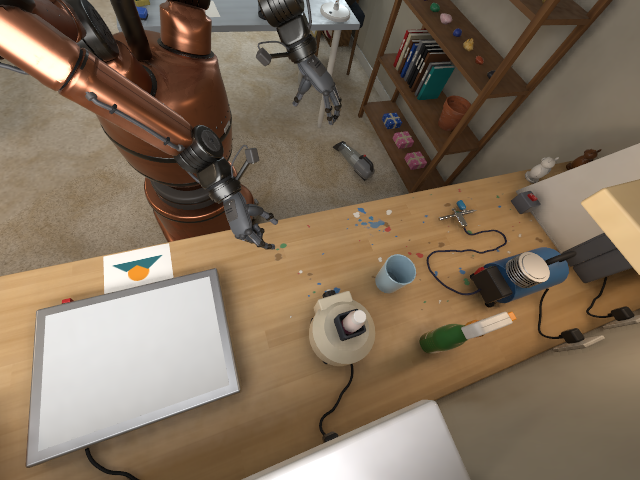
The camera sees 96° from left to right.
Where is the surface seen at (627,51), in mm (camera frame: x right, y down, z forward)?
(1118, -685, 1057)

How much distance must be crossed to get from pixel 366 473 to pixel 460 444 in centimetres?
19.7

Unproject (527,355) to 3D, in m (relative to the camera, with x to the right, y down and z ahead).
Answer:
(0.545, 0.303, 0.763)

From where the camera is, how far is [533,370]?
0.63 meters

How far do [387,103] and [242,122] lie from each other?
3.785 ft

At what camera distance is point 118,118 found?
1.399ft

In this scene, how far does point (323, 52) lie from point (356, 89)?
1.815ft

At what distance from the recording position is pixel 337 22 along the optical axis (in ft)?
5.19

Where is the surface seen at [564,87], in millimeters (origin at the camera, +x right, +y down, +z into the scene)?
(1062, -662, 1262)

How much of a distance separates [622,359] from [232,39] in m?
3.18

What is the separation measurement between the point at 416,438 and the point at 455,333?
1.263 ft

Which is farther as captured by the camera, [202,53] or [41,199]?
[41,199]

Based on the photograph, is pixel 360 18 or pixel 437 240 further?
pixel 360 18

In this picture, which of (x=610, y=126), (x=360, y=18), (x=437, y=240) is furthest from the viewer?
(x=360, y=18)

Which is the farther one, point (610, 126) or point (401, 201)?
point (610, 126)

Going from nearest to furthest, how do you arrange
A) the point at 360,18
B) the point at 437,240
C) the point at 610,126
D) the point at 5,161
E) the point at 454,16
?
the point at 437,240 → the point at 610,126 → the point at 454,16 → the point at 5,161 → the point at 360,18

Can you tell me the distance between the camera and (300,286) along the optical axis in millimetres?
752

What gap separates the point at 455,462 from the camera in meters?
0.29

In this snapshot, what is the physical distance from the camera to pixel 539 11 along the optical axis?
3.347 ft

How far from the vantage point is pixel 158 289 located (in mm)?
650

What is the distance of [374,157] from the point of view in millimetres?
2204

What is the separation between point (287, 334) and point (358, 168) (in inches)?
61.50

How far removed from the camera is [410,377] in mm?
692
